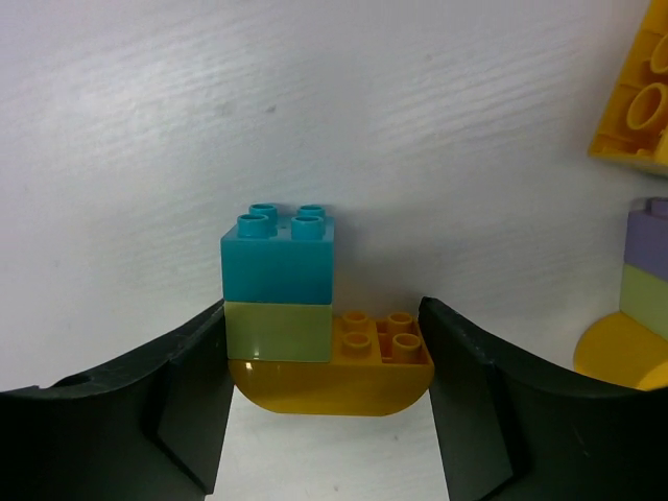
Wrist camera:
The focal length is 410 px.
Tell me the distance from the viewpoint to the spot at (x=587, y=232). Give it in inches.
Answer: about 5.7 inches
Guess how far the spot at (x=464, y=197) is from the lens. Give it in inches.
Answer: about 5.6 inches
Camera-to-spot at (x=77, y=122) range? Give it in inches.
Answer: about 5.4 inches
depth from camera for the spot at (x=372, y=360)
Give it in inches.
Answer: about 4.9 inches
State how much farther from the camera the spot at (x=305, y=427) is than the spot at (x=105, y=200). Give it in inches.
Answer: about 0.9 inches
